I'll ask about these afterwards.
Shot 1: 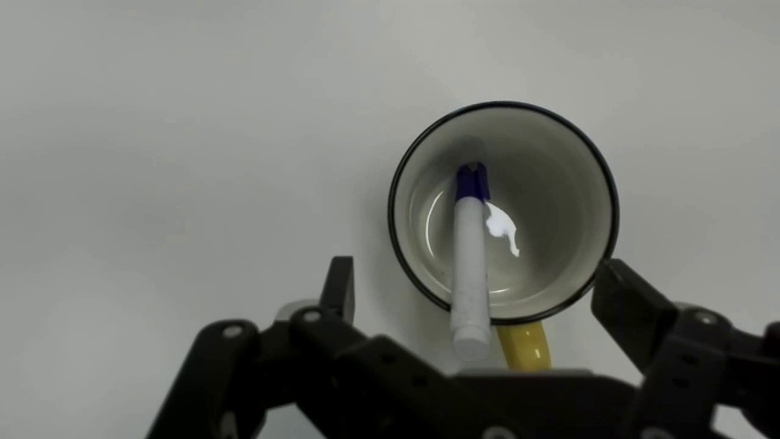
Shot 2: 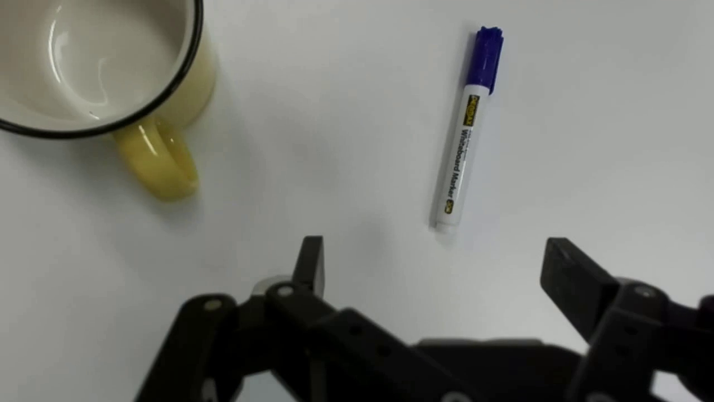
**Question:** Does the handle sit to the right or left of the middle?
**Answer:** Left

